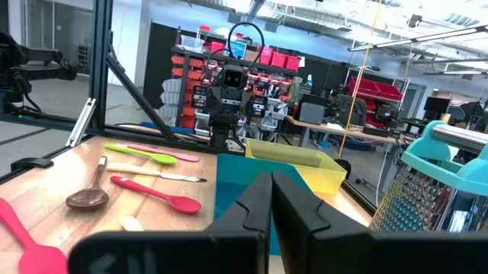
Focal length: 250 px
Which direction, left or right from the camera's perspective, does the red spoon @ <185, 205> travel if someone pushes it directly toward the red handle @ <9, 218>?
(A) left
(B) right
(A) left
On the horizontal interval spanning the centers of the red spoon @ <185, 205> and the red handle, which end, left or right, is the red spoon @ <185, 205> at?
(A) right
(B) left
(A) right
